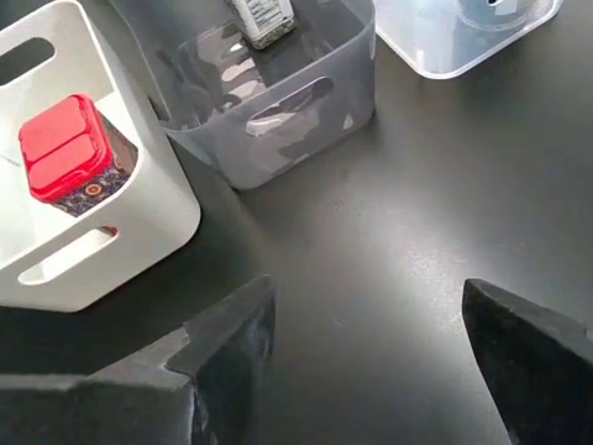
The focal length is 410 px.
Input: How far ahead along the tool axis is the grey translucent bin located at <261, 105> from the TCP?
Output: Around 13.3cm
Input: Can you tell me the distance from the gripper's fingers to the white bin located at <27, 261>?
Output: Around 20.0cm
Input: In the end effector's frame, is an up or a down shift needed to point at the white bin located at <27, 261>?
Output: Down
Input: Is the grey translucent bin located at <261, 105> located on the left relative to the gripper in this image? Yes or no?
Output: Yes
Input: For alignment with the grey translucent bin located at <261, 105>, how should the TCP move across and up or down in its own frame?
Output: Left: 5.1cm, up: 4.1cm
